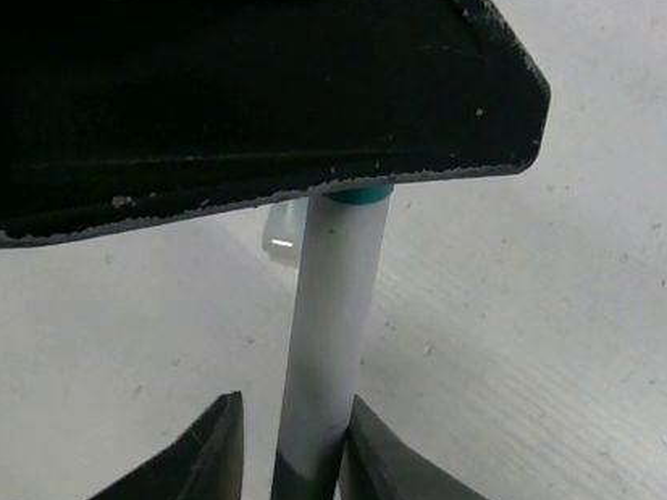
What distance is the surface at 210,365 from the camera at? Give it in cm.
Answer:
That's 28.0 centimetres.
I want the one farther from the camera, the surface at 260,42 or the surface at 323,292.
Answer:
The more distant is the surface at 323,292.
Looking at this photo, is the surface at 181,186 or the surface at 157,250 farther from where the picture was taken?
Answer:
the surface at 157,250
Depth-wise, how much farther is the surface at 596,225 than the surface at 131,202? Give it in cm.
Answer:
Looks like 21.1 centimetres.
